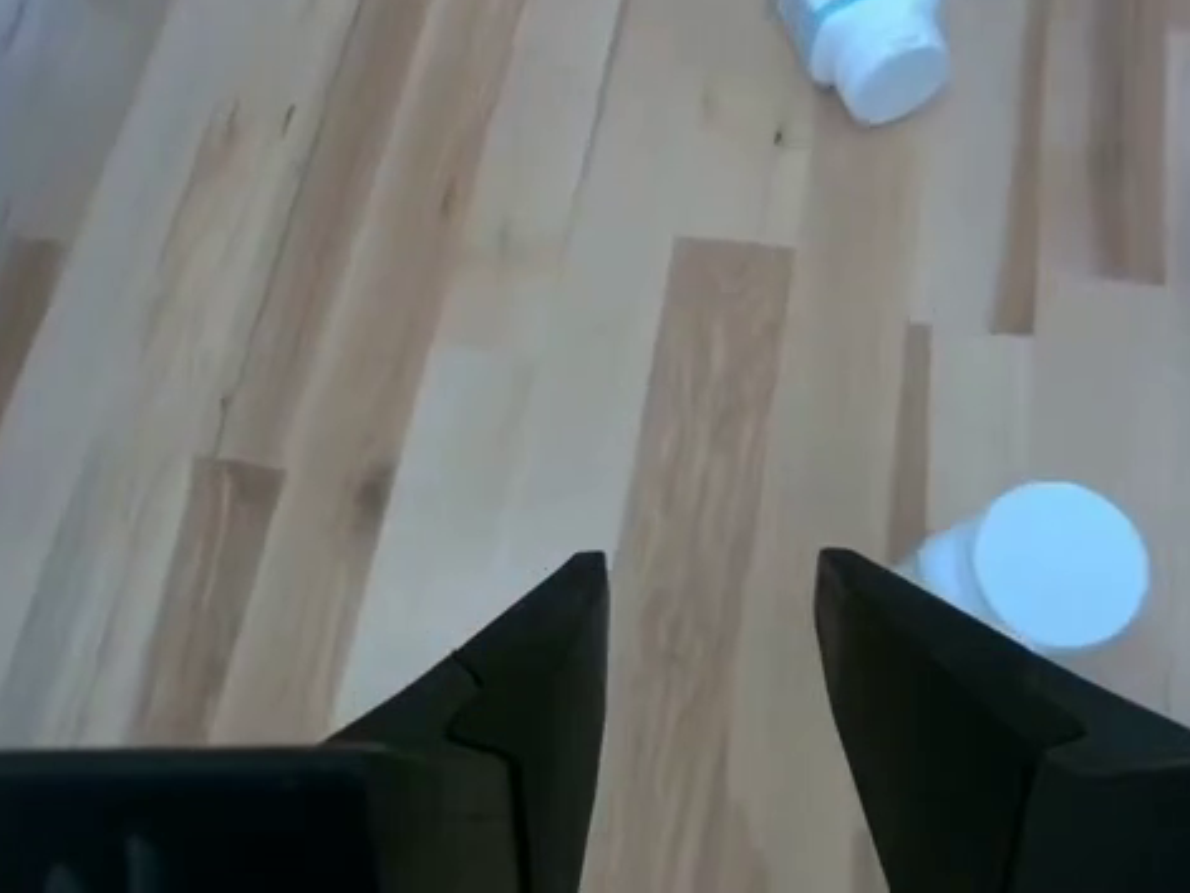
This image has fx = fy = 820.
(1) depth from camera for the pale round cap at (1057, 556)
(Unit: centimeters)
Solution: 19.0 cm.
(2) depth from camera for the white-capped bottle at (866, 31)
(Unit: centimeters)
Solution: 29.3 cm.
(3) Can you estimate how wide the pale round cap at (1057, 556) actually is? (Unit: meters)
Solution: 0.039 m.
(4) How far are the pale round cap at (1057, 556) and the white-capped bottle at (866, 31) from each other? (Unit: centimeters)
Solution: 20.4 cm.
